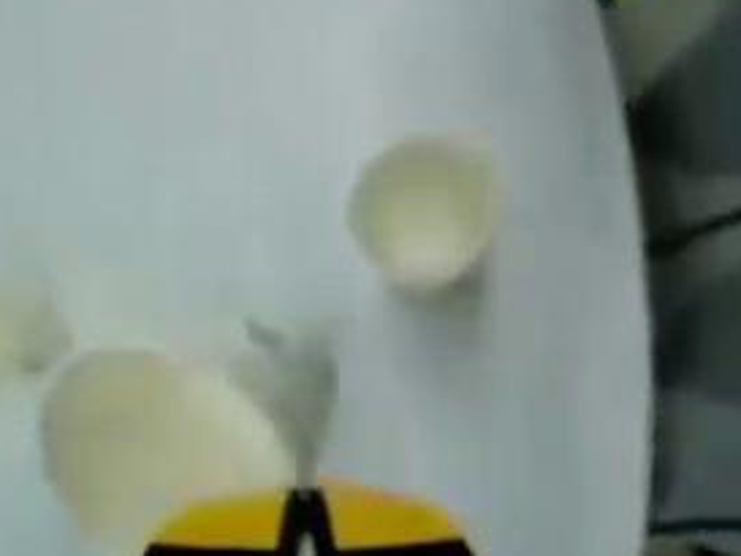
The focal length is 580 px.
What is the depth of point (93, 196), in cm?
43.7
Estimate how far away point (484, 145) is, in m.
0.366
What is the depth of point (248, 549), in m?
0.091
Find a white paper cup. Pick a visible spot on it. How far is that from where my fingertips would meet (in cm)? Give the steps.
Where the fingertips would meet: pixel (278, 463), depth ≈ 12.4 cm
White paper cup: pixel (427, 204), depth ≈ 28.5 cm
Ahead = object depth − fingertip depth = 28.5 − 12.4 = 16.1 cm
Right of the fingertips ≈ 7.2 cm
Down from the fingertips ≈ -6.8 cm
Straight-line distance = √(ahead² + right² + down²) = √(16.1² + 7.2² + (-6.8)²) = 18.9 cm
